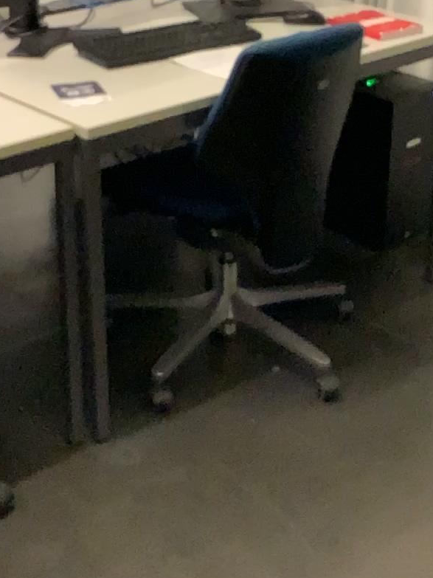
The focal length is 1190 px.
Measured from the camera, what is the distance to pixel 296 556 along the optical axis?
231 centimetres

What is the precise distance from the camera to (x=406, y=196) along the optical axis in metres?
3.17

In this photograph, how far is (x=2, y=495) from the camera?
8.05 ft

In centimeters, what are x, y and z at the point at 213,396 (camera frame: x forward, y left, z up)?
(282, 1, -25)

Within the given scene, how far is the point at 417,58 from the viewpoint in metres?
2.96

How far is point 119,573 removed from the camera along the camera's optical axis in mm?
2261

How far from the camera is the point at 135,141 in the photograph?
2.54 m

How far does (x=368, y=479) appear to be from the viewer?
2.52 metres

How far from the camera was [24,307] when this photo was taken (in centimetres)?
322

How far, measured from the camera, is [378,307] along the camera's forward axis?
10.5 ft
